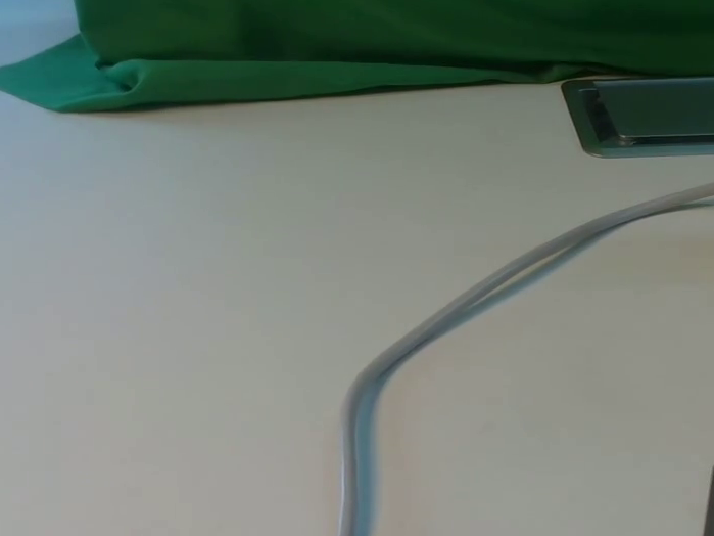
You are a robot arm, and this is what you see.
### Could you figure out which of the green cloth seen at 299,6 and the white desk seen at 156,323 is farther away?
It would be the green cloth.

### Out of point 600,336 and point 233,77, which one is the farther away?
Point 233,77, I'd say.

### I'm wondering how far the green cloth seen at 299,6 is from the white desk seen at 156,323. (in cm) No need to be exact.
I get 26 centimetres.

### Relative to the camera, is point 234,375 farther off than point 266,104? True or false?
False.

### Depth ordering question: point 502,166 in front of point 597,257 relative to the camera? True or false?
False.

